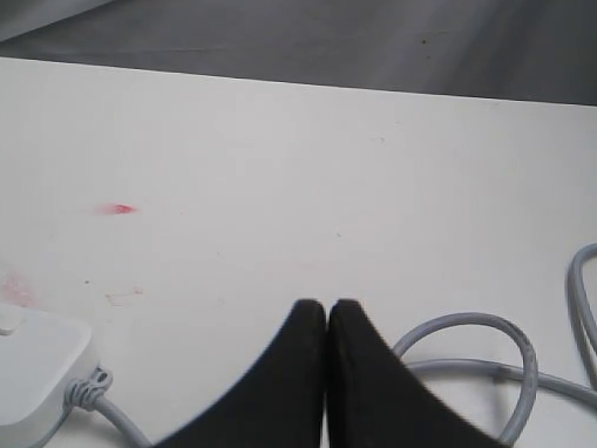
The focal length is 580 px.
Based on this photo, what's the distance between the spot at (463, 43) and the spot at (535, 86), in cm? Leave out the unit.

18.2

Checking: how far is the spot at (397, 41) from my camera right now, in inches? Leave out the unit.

47.4

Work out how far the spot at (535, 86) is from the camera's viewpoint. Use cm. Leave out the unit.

121.5

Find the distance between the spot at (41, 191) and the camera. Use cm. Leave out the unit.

48.7

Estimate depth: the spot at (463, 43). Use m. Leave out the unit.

1.186

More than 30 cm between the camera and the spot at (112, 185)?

yes

